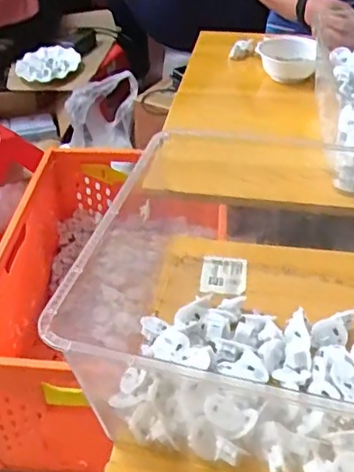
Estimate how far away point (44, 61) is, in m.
1.619
